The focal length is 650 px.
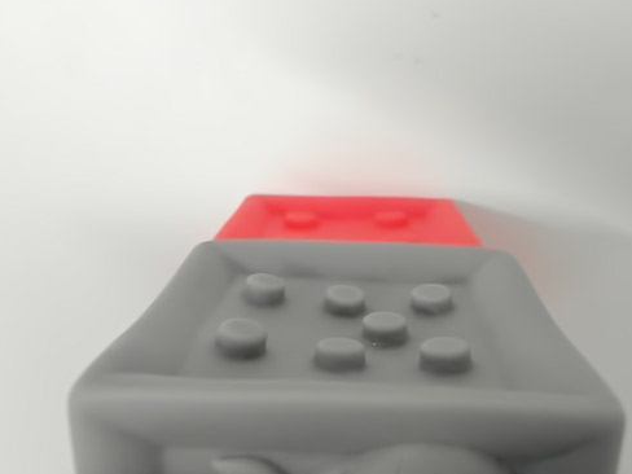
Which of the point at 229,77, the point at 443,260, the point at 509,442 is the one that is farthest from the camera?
the point at 229,77

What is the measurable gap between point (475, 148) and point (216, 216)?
0.07 m

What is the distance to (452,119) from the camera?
0.542 feet

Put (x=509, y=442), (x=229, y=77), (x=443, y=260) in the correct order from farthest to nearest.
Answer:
(x=229, y=77) → (x=443, y=260) → (x=509, y=442)

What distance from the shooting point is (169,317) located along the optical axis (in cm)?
8.4

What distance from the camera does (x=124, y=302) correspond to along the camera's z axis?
18.4 centimetres

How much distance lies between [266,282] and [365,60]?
8.9 centimetres

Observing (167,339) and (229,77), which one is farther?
(229,77)

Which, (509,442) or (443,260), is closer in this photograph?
(509,442)

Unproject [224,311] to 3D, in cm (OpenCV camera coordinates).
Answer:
(-1.2, 1.0, 8.9)

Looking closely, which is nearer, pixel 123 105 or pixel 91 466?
pixel 91 466

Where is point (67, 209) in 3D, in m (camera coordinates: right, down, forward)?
(-0.065, -0.007, 0.179)

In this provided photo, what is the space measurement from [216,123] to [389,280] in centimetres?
8.6

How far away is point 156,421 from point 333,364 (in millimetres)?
20

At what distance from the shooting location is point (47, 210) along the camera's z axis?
179 mm

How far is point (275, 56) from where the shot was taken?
0.540 ft

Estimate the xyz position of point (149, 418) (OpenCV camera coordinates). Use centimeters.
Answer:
(-1.7, 1.9, 6.8)

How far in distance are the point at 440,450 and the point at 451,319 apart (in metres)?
0.03

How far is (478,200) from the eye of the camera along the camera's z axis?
0.558 feet

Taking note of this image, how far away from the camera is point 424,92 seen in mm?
164

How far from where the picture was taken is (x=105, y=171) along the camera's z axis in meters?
0.17

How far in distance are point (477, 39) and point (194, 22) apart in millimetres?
69

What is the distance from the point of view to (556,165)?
166 millimetres
